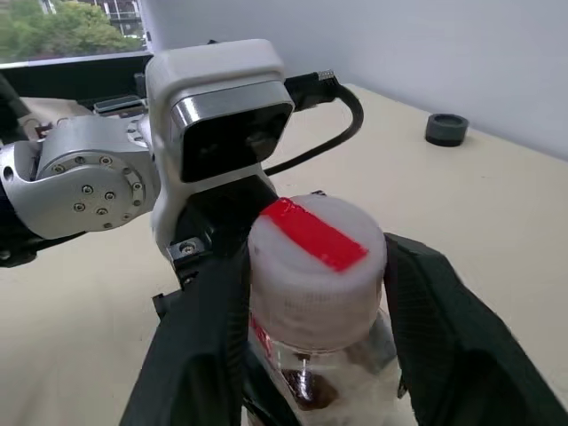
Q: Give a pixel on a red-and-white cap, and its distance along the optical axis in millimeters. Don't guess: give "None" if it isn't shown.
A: [317, 257], 94 mm
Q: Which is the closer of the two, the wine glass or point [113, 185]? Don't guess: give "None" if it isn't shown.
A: None
